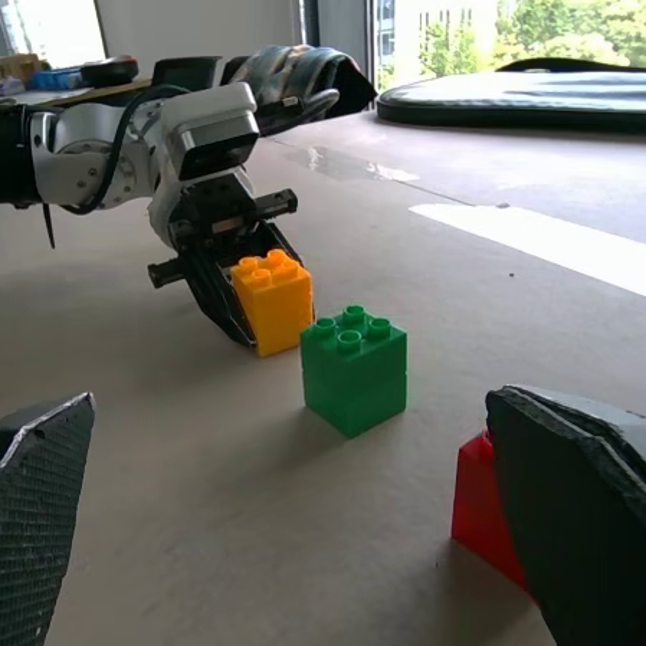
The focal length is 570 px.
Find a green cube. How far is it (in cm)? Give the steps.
Location: (356, 353)
Opposite edges: (304, 371), (406, 371)
Span in the image = 406 - 304 = 102 px
True span ≈ 4.0 cm
Distance = focal length · true span / span in the image = 570 · 4.0 / 102 = 22.4 cm
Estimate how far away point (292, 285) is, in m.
0.270
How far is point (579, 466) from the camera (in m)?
0.072
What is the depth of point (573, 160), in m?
0.477
